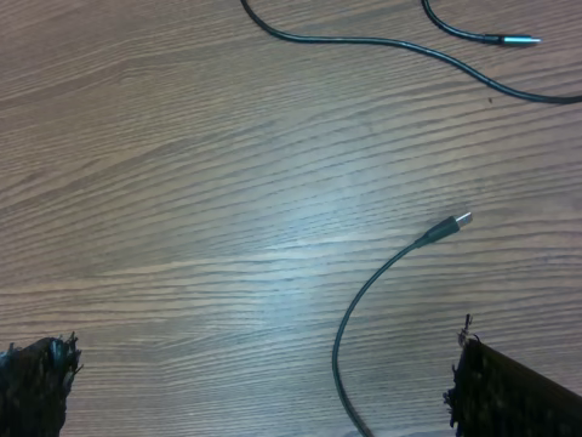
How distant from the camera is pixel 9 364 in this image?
0.072m

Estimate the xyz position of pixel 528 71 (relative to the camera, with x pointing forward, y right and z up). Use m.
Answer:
(0.345, 0.202, 0.126)

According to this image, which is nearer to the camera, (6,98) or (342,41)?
(342,41)

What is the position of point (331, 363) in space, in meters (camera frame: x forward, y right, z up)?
(0.345, 0.035, -0.126)

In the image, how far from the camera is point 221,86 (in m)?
0.388

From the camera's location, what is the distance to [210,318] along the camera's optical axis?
0.366m

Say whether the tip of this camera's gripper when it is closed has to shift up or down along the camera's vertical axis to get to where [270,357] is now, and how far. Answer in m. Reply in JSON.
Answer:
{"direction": "down", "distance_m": 0.090}

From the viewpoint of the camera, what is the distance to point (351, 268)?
351mm

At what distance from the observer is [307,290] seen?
1.163 ft

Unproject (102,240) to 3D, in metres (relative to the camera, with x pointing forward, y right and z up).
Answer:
(0.391, -0.193, -0.023)

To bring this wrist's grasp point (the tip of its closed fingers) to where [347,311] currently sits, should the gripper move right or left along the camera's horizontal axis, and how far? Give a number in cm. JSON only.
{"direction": "right", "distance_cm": 5.4}

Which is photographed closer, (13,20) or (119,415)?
(119,415)

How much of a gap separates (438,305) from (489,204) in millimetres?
95

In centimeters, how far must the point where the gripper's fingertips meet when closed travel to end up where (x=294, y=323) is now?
26.5

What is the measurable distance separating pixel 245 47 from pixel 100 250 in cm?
25.2

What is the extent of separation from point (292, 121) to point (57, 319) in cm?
31.1

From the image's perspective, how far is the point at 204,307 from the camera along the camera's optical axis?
36.7 centimetres

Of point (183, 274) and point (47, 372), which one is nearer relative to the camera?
point (47, 372)

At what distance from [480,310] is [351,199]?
0.140 m

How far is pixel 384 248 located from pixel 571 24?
24.5cm

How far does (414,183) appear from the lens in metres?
0.350

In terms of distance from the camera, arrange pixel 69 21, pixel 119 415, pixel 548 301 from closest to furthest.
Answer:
pixel 548 301 < pixel 119 415 < pixel 69 21

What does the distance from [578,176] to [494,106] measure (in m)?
0.087

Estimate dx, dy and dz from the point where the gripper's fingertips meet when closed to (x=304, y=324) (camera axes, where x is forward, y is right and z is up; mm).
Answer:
(257, 18, -60)

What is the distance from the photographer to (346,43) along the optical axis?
37.3 centimetres

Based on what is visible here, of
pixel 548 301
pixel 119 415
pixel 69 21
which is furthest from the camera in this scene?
pixel 69 21

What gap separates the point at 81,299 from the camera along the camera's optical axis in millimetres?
388
